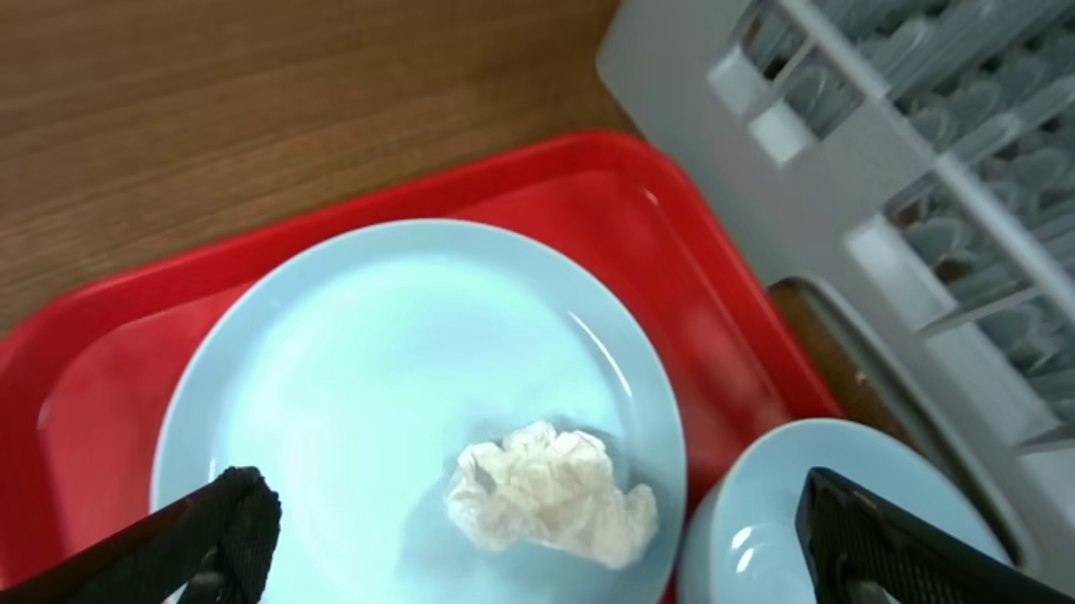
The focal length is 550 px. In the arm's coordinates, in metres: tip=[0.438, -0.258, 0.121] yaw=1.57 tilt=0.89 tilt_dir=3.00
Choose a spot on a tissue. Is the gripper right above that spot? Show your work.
Tissue: at (534, 494)
Going straight down, the gripper lands at: (480, 523)
Gap right in the image ≈ 0.020 m
Gap up in the image ≈ 0.010 m
Image right, in the arm's axes = (cos(yaw), sin(yaw)) = (cos(1.57), sin(1.57)) = (0.001, 1.000)
Image up, in the arm's axes = (-sin(yaw), cos(yaw)) = (-1.000, 0.001)
Move = gap right * image right + gap up * image up = 0.020 * (0.001, 1.000) + 0.010 * (-1.000, 0.001) = (-0.010, 0.020) m
Target = tip + move = (0.438, -0.258) + (-0.010, 0.020) = (0.428, -0.238) m
Distance to move = sqrt((-0.010)^2 + 0.020^2) = 0.022 m
Lined up (within 0.02 m)? 0.022 >= 0.02, so no
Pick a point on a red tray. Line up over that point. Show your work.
Red tray: at (588, 192)
Going straight down, the gripper lands at: (480, 523)
Gap right in the image ≈ 0.046 m
Gap up in the image ≈ 0.154 m
Image right, in the arm's axes = (cos(yaw), sin(yaw)) = (cos(1.57), sin(1.57)) = (0.001, 1.000)
Image up, in the arm's axes = (-sin(yaw), cos(yaw)) = (-1.000, 0.001)
Move = gap right * image right + gap up * image up = 0.046 * (0.001, 1.000) + 0.154 * (-1.000, 0.001) = (-0.154, 0.046) m
Target = tip + move = (0.438, -0.258) + (-0.154, 0.046) = (0.284, -0.212) m
Distance to move = sqrt((-0.154)^2 + 0.046^2) = 0.161 m
Already lined up (within 0.02 m)? 0.161 >= 0.02, so no
